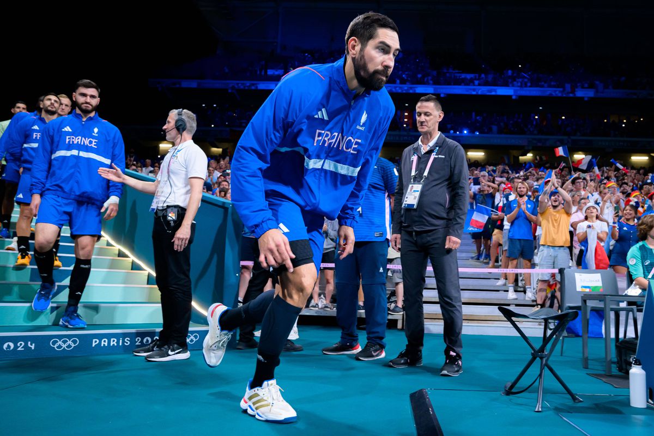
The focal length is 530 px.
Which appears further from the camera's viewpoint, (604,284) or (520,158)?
(520,158)

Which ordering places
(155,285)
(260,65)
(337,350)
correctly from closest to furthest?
(337,350)
(155,285)
(260,65)

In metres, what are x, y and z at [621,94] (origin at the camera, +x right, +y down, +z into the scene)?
(14.58, -6.14, 26.12)

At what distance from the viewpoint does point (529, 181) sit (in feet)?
44.1

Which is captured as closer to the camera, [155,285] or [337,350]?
[337,350]

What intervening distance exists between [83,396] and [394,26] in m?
2.52

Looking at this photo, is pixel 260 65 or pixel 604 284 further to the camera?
pixel 260 65

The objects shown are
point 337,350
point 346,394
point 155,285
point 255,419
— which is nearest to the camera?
point 255,419

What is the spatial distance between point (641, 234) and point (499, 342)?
1820mm

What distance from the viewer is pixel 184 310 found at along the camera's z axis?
12.9ft

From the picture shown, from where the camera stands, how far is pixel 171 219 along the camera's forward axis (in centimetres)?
384

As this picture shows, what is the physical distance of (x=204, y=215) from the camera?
4957 mm

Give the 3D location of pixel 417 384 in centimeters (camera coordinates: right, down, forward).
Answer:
(61, 112, 355)

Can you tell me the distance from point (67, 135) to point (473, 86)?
2469 cm

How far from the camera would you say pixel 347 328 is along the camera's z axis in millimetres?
4703

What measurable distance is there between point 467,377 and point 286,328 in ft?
6.55

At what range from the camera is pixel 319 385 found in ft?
11.2

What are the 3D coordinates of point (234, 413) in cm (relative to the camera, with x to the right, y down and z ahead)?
(-47, 99, 268)

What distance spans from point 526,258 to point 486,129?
68.8 ft

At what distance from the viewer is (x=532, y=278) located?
7777mm

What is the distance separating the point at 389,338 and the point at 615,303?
2.53 metres

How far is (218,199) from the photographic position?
4.80 metres

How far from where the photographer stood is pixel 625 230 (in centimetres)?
712
